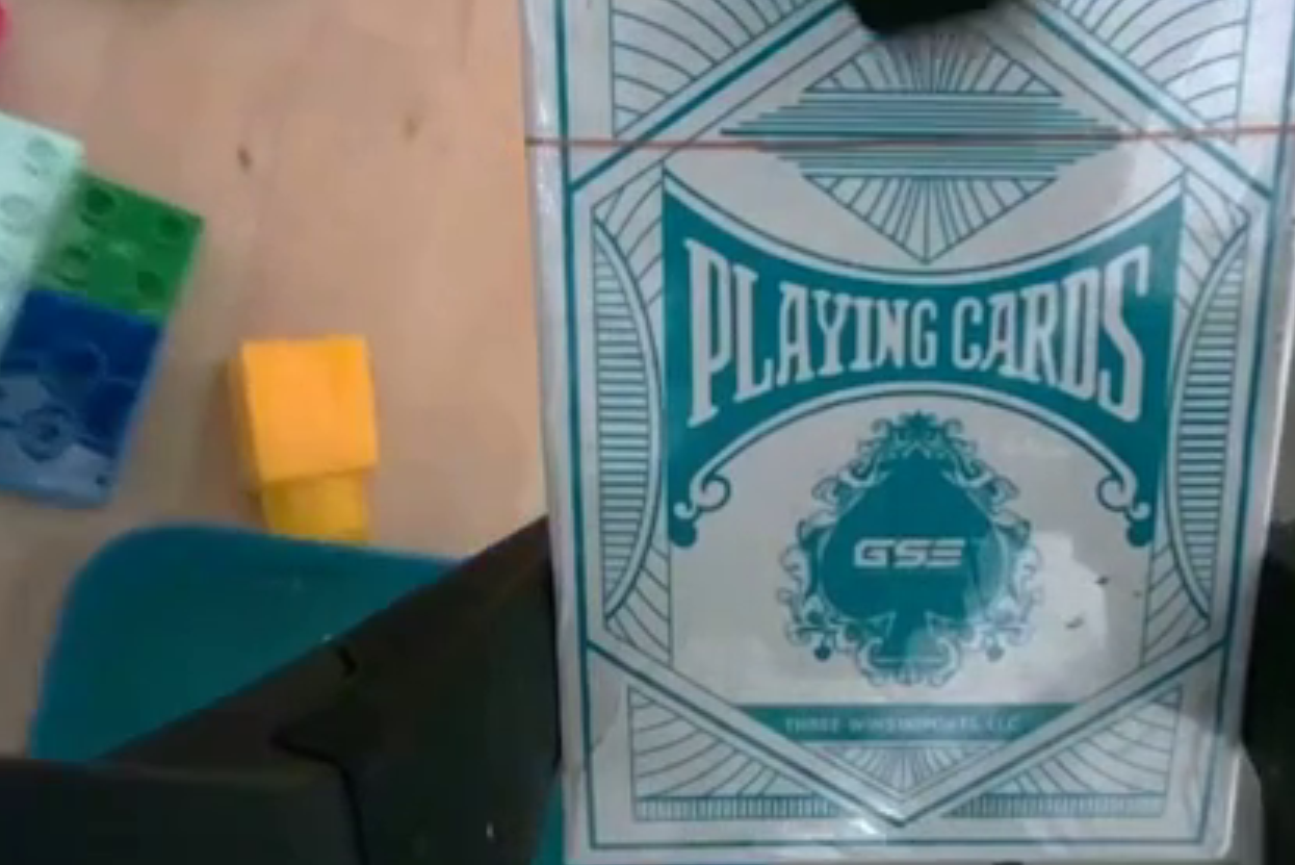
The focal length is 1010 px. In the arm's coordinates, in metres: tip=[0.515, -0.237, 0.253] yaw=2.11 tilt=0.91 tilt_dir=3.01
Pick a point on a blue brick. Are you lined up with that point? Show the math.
Blue brick: pixel (42, 448)
Spot straight below the gripper: (888, 548)
Error right in the picture ~ -0.071 m
Error up in the picture ~ 0.040 m
Picture right, in the arm's axes = (cos(yaw), sin(yaw)) = (cos(2.11), sin(2.11)) = (-0.513, 0.858)
Picture up, in the arm's axes = (-sin(yaw), cos(yaw)) = (-0.858, -0.513)
Move = error right * picture right + error up * picture up = -0.071 * (-0.513, 0.858) + 0.040 * (-0.858, -0.513) = (0.002, -0.081) m
New position = tip + move = (0.515, -0.237) + (0.002, -0.081) = (0.517, -0.318) m
Length of the move = sqrt(0.002**2 + (-0.081)**2) = 0.081 m
Lined up (within 0.02 m)? 0.081 >= 0.02, so no
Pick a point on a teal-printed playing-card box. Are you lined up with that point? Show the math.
Teal-printed playing-card box: pixel (922, 248)
Spot straight below the gripper: (888, 548)
Error right in the picture ~ -0.019 m (measured parallel to the ground, though from here the point appears right of the landing spot)
Error up in the picture ~ 0.022 m
Picture right, in the arm's axes = (cos(yaw), sin(yaw)) = (cos(2.11), sin(2.11)) = (-0.513, 0.858)
Picture up, in the arm's axes = (-sin(yaw), cos(yaw)) = (-0.858, -0.513)
Move = error right * picture right + error up * picture up = -0.019 * (-0.513, 0.858) + 0.022 * (-0.858, -0.513) = (-0.009, -0.028) m
New position = tip + move = (0.515, -0.237) + (-0.009, -0.028) = (0.506, -0.265) m
Length of the move = sqrt((-0.009)**2 + (-0.028)**2) = 0.029 m
Lined up (within 0.02 m)? 0.029 >= 0.02, so no
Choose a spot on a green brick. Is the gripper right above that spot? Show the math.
Green brick: pixel (123, 235)
Spot straight below the gripper: (888, 548)
Error right in the picture ~ -0.065 m
Error up in the picture ~ 0.096 m
Picture right, in the arm's axes = (cos(yaw), sin(yaw)) = (cos(2.11), sin(2.11)) = (-0.513, 0.858)
Picture up, in the arm's axes = (-sin(yaw), cos(yaw)) = (-0.858, -0.513)
Move = error right * picture right + error up * picture up = -0.065 * (-0.513, 0.858) + 0.096 * (-0.858, -0.513) = (-0.049, -0.105) m
New position = tip + move = (0.515, -0.237) + (-0.049, -0.105) = (0.466, -0.342) m
Length of the move = sqrt((-0.049)**2 + (-0.105)**2) = 0.116 m
Lined up (within 0.02 m)? 0.116 >= 0.02, so no
